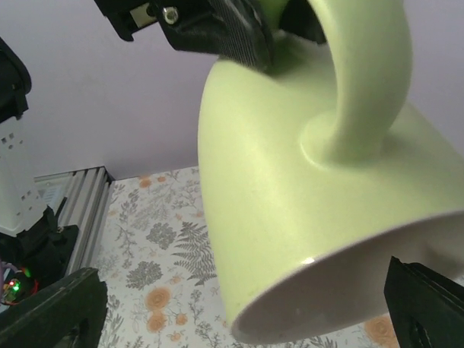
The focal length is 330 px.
Please estimate the fingertips' distance from the mug near [287, 181]. Answer in mm.

37 millimeters

